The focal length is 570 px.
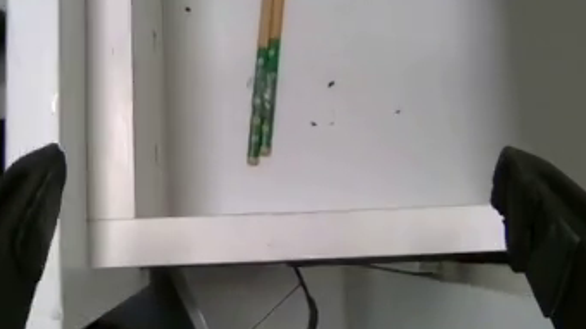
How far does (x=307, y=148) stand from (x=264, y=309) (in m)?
0.18

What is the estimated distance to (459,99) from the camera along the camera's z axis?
0.38m

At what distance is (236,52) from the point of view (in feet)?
1.21

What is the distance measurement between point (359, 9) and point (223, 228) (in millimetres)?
220

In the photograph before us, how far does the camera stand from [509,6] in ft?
1.27

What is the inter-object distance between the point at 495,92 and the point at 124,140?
0.26 meters

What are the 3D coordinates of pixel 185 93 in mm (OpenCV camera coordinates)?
(-72, -46, 365)

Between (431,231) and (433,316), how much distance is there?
0.624ft

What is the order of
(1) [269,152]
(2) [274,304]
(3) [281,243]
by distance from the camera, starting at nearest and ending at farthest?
(3) [281,243]
(1) [269,152]
(2) [274,304]

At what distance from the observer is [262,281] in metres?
0.48

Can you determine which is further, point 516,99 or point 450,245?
point 516,99

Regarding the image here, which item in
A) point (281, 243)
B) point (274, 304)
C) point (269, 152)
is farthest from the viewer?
point (274, 304)

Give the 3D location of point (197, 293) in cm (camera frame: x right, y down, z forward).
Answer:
(-8.4, 11.2, 47.5)

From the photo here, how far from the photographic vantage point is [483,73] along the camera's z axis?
379mm

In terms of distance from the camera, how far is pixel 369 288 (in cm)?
54.5

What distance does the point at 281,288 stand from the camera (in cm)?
47.7

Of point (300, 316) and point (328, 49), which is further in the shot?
point (300, 316)

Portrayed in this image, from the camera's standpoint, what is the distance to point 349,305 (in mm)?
634

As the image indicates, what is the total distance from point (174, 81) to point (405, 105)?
0.496 ft

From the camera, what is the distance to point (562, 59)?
38.5 cm

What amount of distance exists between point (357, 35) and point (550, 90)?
0.13 meters

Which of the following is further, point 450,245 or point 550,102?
point 550,102

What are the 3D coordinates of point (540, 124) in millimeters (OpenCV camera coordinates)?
(156, -25, 375)
